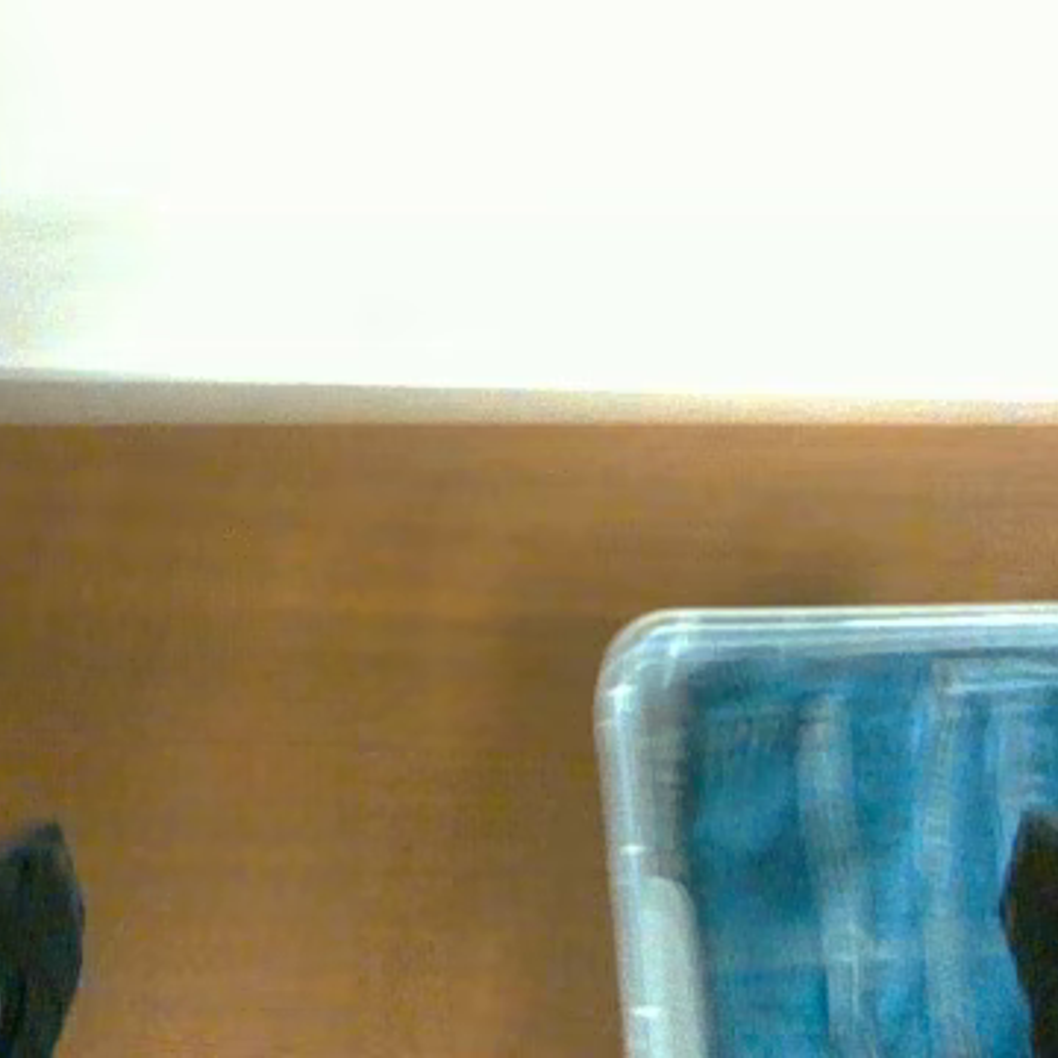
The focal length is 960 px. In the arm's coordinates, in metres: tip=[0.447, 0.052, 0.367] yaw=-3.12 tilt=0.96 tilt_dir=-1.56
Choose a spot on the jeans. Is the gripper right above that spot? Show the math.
Jeans: pixel (877, 762)
Where the gripper would land: (521, 1013)
Offset right in the picture ≈ 0.132 m
Offset up in the picture ≈ 0.082 m
Picture right, in the arm's axes = (cos(yaw), sin(yaw)) = (cos(-3.12), sin(-3.12)) = (-1.000, -0.022)
Picture up, in the arm's axes = (-sin(yaw), cos(yaw)) = (0.022, -1.000)
Move = offset right * picture right + offset up * picture up = 0.132 * (-1.000, -0.022) + 0.082 * (0.022, -1.000) = (-0.130, -0.085) m
Target = tip + move = (0.447, 0.052) + (-0.130, -0.085) = (0.317, -0.033) m
Length of the move = sqrt((-0.130)^2 + (-0.085)^2) = 0.155 m
Lined up (within 0.02 m)? 0.155 >= 0.02, so no
